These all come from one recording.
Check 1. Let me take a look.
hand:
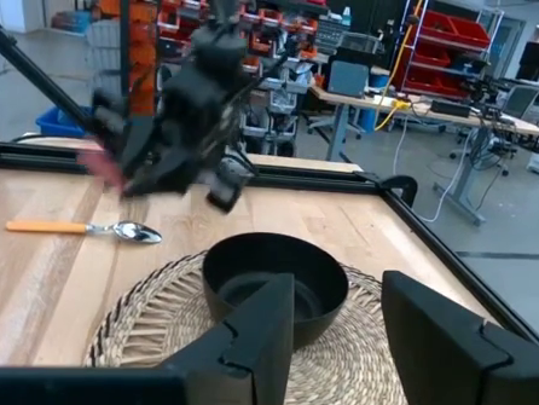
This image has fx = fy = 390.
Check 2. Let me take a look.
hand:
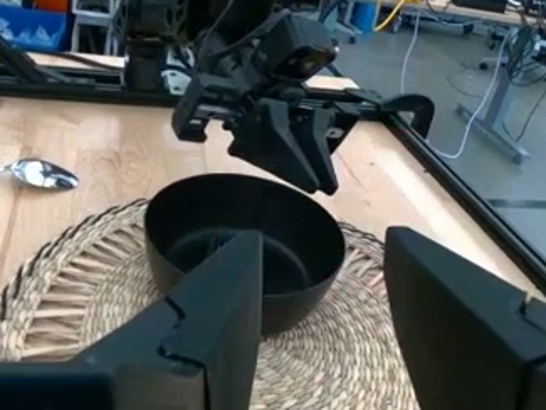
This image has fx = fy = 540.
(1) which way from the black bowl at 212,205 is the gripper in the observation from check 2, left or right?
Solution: right
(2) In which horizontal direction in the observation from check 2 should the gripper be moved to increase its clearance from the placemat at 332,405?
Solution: left
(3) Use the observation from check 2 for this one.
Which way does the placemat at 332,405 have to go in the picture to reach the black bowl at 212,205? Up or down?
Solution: up
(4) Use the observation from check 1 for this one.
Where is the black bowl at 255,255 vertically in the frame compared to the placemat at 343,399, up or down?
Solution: up
